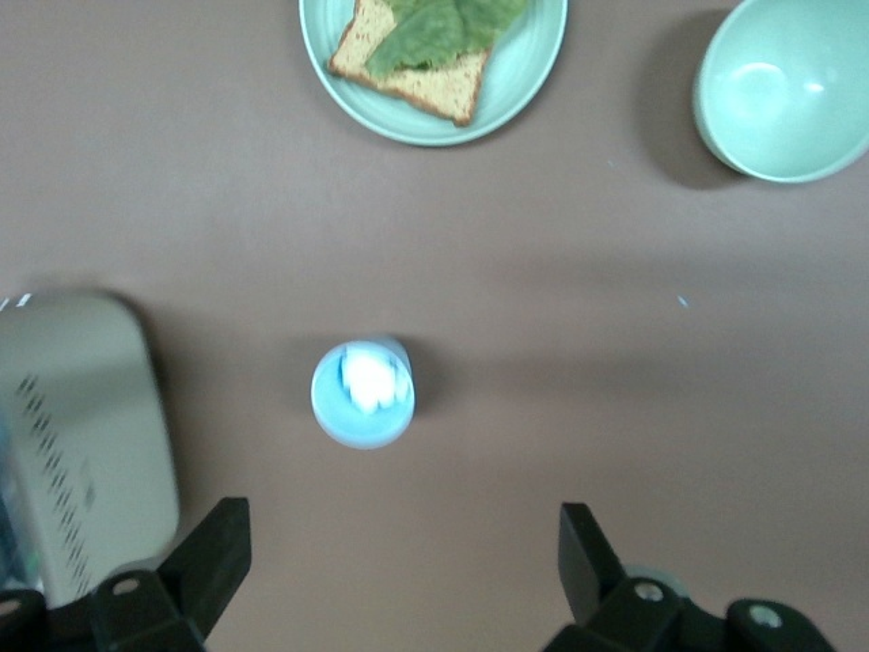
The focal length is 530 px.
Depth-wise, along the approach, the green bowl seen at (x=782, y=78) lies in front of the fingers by 25.8 cm.
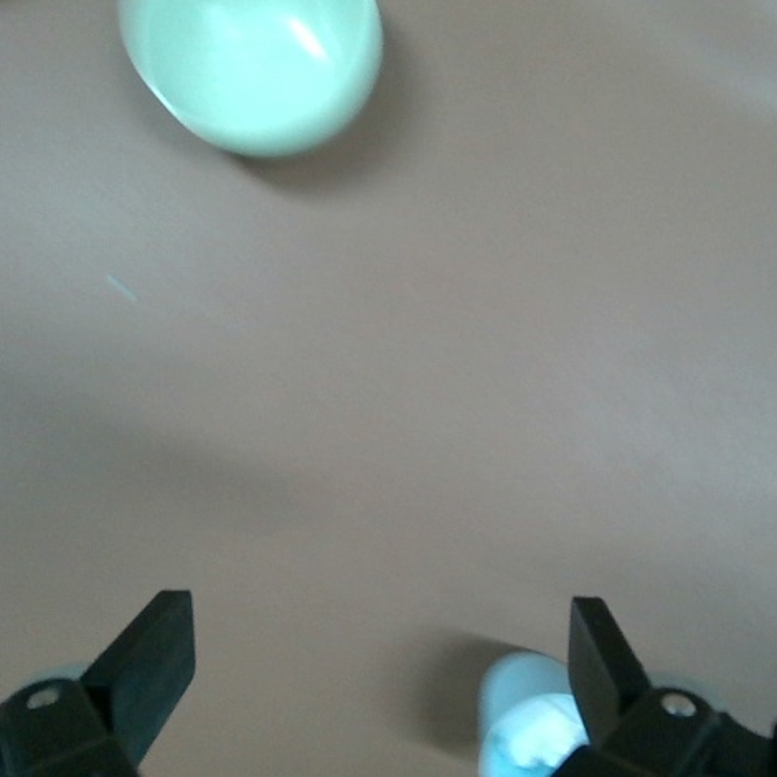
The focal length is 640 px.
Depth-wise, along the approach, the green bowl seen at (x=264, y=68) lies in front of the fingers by 24.9 cm.
